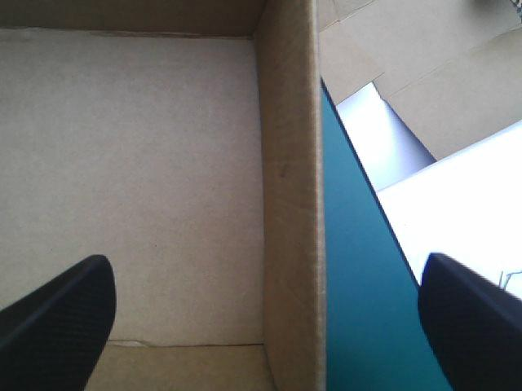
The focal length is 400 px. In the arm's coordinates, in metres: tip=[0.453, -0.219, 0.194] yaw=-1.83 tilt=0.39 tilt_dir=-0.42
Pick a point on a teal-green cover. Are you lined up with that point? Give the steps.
Teal-green cover: at (378, 348)
Where the gripper would land: (248, 235)
Error right in the image ~ 0.080 m
Error up in the image ~ -0.067 m
Image right, in the arm's axes = (cos(yaw), sin(yaw)) = (cos(-1.83), sin(-1.83)) = (-0.256, -0.967)
Image up, in the arm's axes = (-sin(yaw), cos(yaw)) = (0.967, -0.256)
Move = error right * image right + error up * image up = 0.080 * (-0.256, -0.967) + (-0.067) * (0.967, -0.256) = (-0.085, -0.060) m
Target = tip + move = (0.453, -0.219) + (-0.085, -0.060) = (0.368, -0.279) m
Length of the move = sqrt((-0.085)**2 + (-0.060)**2) = 0.104 m
Lined up (within 0.02 m)? 0.104 >= 0.02, so no
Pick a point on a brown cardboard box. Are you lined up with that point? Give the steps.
Brown cardboard box: at (160, 126)
Where the gripper would land: (248, 235)
Error right in the image ~ -0.053 m
Error up in the image ~ 0.064 m
Image right, in the arm's axes = (cos(yaw), sin(yaw)) = (cos(-1.83), sin(-1.83)) = (-0.256, -0.967)
Image up, in the arm's axes = (-sin(yaw), cos(yaw)) = (0.967, -0.256)
Move = error right * image right + error up * image up = -0.053 * (-0.256, -0.967) + 0.064 * (0.967, -0.256) = (0.075, 0.035) m
Target = tip + move = (0.453, -0.219) + (0.075, 0.035) = (0.528, -0.184) m
Length of the move = sqrt(0.075**2 + 0.035**2) = 0.083 m
Lined up (within 0.02 m)? 0.083 >= 0.02, so no
